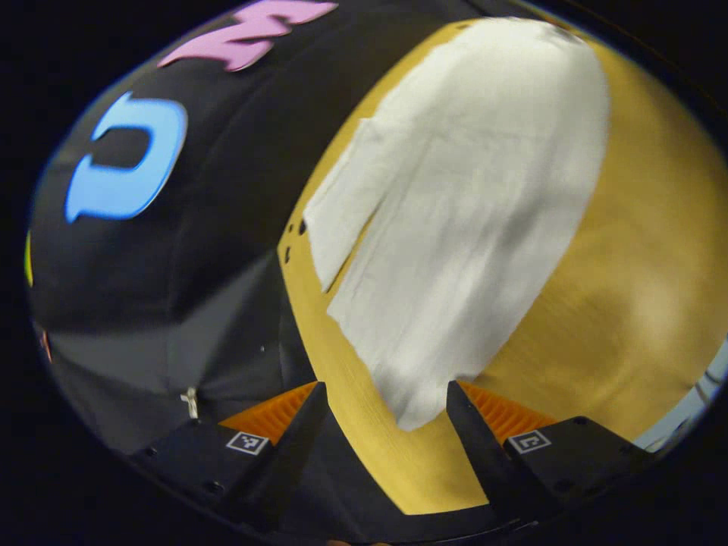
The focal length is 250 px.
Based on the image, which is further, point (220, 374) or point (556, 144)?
point (220, 374)

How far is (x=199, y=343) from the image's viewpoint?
1.841ft

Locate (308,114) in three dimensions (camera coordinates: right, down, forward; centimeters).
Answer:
(-14.3, -42.6, 44.9)

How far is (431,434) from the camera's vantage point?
17.8 cm

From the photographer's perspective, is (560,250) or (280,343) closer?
(560,250)

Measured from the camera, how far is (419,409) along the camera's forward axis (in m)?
0.198

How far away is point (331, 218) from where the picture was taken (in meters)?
0.428

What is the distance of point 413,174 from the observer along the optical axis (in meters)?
0.273

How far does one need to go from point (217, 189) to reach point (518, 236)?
1.913 feet

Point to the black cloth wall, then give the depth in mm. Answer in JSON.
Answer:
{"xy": [206, 227], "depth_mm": 502}

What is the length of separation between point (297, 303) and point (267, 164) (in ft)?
1.250

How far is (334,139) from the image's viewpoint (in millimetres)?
553

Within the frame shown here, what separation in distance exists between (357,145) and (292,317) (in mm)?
587

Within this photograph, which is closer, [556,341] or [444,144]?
[556,341]

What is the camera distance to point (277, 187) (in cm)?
56.6

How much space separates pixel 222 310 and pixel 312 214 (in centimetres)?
41.6

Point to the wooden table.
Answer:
(630, 257)

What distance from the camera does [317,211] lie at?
0.483m

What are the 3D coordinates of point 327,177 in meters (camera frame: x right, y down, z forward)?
(-0.081, -0.226, 0.472)
